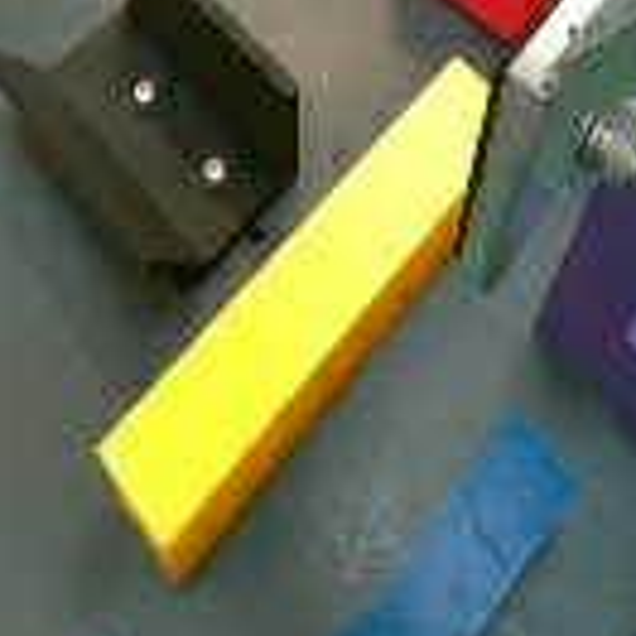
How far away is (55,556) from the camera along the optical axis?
28.4cm

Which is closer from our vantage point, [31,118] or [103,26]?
[31,118]

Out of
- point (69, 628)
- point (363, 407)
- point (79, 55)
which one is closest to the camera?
point (69, 628)

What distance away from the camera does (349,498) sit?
298mm

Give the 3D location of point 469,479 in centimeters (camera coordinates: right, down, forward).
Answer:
(5.3, 4.2, 27.1)

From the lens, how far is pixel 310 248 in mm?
294

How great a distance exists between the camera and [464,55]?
383 mm

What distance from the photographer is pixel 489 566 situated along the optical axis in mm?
260

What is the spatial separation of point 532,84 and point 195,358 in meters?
0.184

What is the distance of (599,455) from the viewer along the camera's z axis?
12.14 inches

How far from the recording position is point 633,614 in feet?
0.942

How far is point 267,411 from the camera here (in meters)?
0.270

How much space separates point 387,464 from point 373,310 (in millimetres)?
46

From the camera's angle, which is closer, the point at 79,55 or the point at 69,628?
the point at 69,628

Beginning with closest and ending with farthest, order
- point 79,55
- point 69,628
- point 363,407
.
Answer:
1. point 69,628
2. point 363,407
3. point 79,55

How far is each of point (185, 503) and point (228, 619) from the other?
1.72 inches

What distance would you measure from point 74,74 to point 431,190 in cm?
18.3

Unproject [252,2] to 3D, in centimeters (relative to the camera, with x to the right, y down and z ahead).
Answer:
(-3.5, -12.7, 39.3)

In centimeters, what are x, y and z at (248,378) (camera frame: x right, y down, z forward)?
(-2.5, 1.6, 27.4)

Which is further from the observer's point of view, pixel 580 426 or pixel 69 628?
pixel 580 426

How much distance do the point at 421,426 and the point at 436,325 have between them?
36 mm

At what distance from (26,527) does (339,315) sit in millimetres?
134

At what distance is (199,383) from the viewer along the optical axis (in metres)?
0.272
